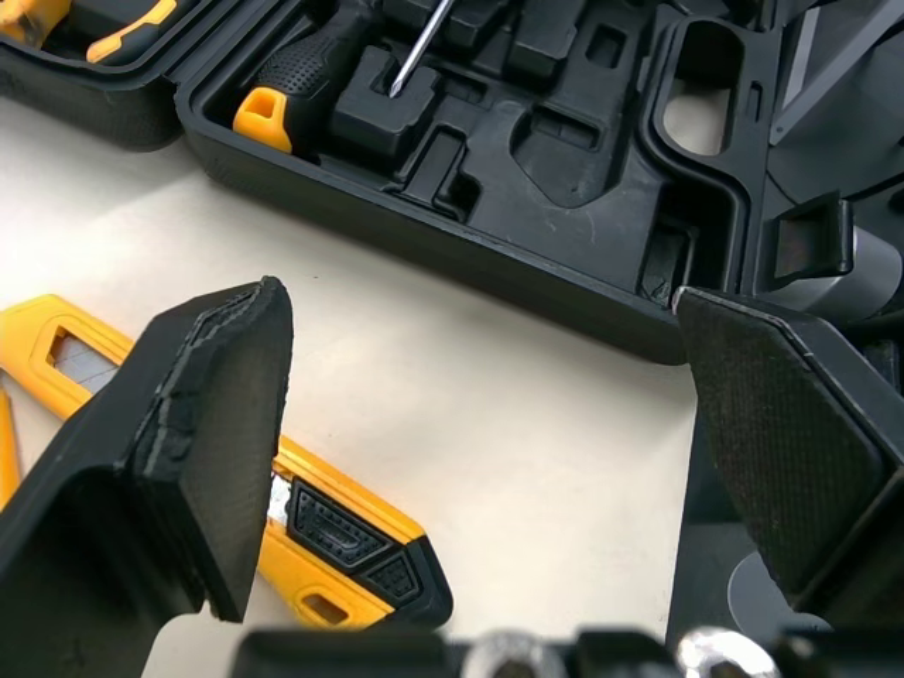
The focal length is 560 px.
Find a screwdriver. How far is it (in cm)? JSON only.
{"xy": [300, 84], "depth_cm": 18.3}
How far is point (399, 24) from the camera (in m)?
0.224
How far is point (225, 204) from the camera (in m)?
0.192
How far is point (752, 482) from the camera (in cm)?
7.6
